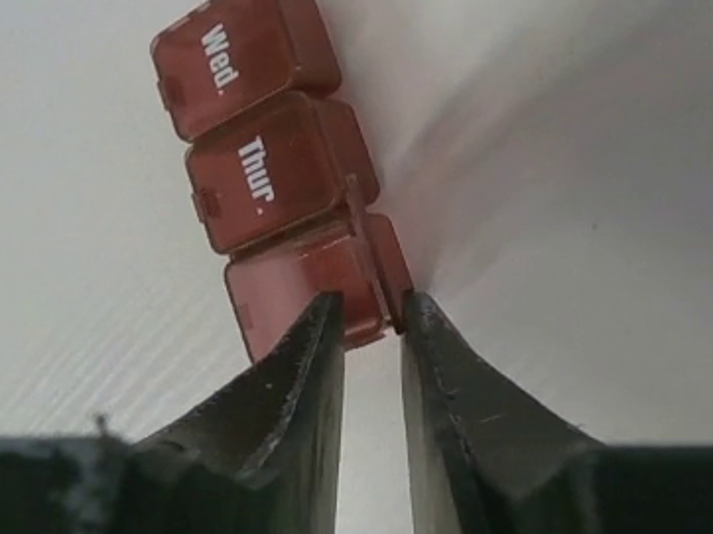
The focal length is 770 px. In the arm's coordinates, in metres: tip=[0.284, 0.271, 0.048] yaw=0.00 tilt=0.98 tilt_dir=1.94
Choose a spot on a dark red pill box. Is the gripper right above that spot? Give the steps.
Dark red pill box: pixel (253, 44)
Going straight down, the gripper lands at: (394, 303)
Offset right in the image ≈ -0.034 m
Offset up in the image ≈ 0.056 m
Image right, in the arm's axes = (cos(yaw), sin(yaw)) = (cos(0.00), sin(0.00)) = (1.000, 0.000)
Image up, in the arm's axes = (-sin(yaw), cos(yaw)) = (0.000, 1.000)
Move = offset right × image right + offset up × image up = -0.034 × (1.000, 0.000) + 0.056 × (0.000, 1.000) = (-0.034, 0.056) m
Target = tip + move = (0.284, 0.271) + (-0.034, 0.056) = (0.250, 0.327) m
Length of the move = √((-0.034)² + 0.056²) = 0.066 m
Lined up (within 0.02 m)? 0.066 ≥ 0.02, so no
